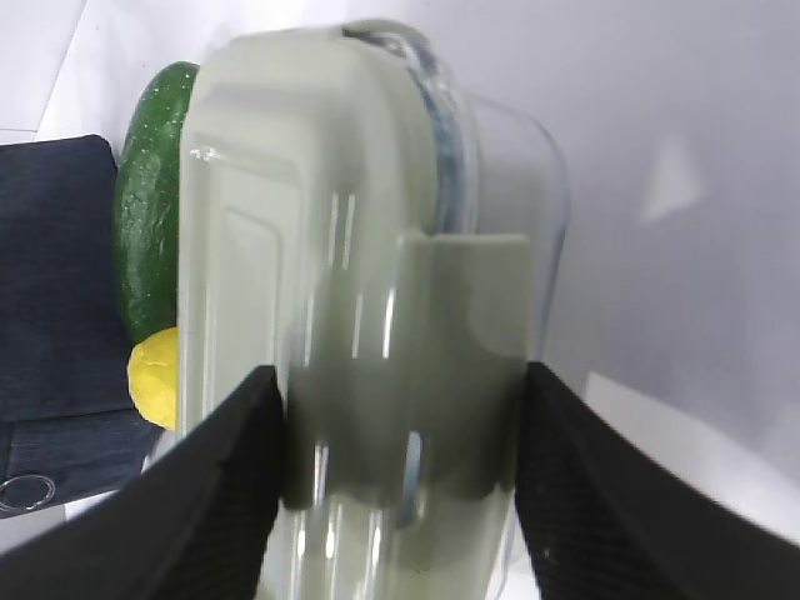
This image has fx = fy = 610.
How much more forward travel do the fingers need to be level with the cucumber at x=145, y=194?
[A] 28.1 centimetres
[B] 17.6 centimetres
[B] 17.6 centimetres

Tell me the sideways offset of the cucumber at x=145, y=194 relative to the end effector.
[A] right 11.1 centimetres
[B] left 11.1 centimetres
[B] left 11.1 centimetres

